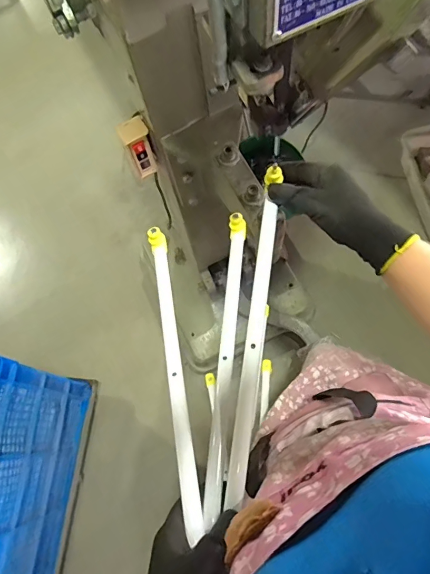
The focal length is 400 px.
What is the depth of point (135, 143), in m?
0.744
